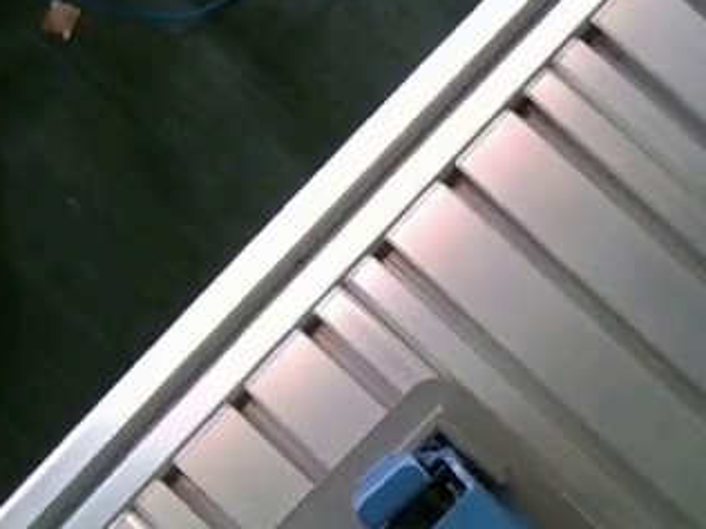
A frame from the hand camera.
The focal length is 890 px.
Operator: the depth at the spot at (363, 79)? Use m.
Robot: 1.204 m.
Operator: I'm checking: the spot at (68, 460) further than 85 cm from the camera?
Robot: No
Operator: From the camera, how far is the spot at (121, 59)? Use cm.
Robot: Roughly 126.4 cm.
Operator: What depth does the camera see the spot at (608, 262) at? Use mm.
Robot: 335 mm from the camera.
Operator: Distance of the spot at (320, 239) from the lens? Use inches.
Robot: It's roughly 14.1 in from the lens.
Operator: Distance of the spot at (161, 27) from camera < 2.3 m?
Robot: Yes
